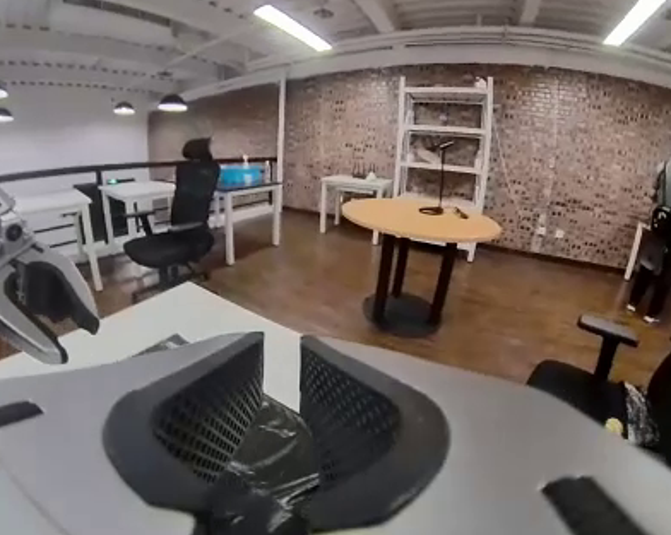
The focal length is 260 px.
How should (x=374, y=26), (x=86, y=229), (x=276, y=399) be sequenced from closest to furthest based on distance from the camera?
(x=276, y=399) < (x=86, y=229) < (x=374, y=26)

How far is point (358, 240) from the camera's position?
3364mm

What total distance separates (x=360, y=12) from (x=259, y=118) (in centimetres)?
256.5

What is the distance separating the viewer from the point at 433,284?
7.921ft

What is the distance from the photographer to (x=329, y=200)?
13.432ft

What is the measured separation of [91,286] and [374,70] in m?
4.273

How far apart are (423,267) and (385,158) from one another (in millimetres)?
1697

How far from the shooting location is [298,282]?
2.271m

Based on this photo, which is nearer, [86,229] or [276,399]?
[276,399]

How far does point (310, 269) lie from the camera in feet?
8.339

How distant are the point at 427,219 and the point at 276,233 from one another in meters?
1.897

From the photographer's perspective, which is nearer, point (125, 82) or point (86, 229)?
point (86, 229)

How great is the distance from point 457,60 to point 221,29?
10.002 ft

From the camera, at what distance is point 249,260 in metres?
2.580

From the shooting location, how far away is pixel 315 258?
2743 mm

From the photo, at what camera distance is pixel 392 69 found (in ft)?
9.624

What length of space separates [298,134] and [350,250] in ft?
7.592

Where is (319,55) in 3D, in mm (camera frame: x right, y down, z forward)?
(-125, -3179, 3070)

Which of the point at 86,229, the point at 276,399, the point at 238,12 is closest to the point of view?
the point at 276,399

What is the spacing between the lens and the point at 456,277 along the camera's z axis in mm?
2553

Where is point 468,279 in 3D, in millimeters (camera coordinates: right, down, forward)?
(1305, 154, 2535)

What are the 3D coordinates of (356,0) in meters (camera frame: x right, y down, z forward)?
(0.344, -2.502, 1.676)

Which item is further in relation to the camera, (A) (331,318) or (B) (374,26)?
(B) (374,26)
